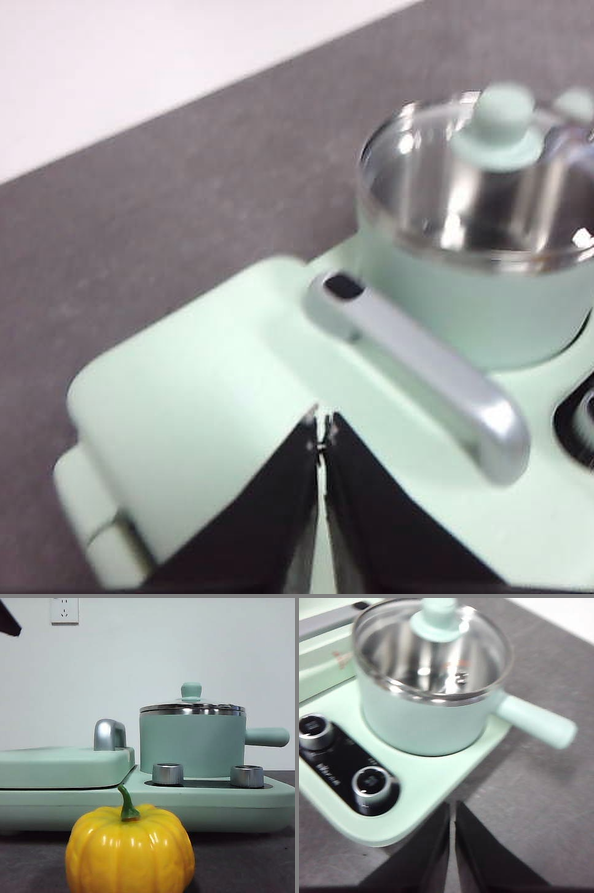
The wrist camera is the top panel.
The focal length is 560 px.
- Tell me whether the jaws would still fall short of the flat green cover at (203, 422) once pushed 7cm along their axis. Yes or no?
= yes
- Give me the side offset to the steamer at (487, 299), measured from the fingertips. Give it in cm. Roughly is fine.
= right 9
- Should the hand be moved left or right to match up with the flat green cover at (203, 422)?
= left
